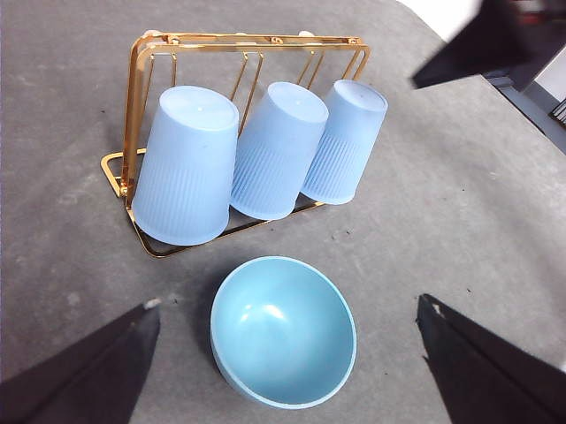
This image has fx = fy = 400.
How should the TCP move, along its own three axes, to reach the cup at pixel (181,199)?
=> Left by 8.1 centimeters, down by 2.4 centimeters, forward by 17.8 centimeters
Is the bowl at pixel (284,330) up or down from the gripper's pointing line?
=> Down
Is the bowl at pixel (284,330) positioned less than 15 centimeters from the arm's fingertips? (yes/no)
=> No
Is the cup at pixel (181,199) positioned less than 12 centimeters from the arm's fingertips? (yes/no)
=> No
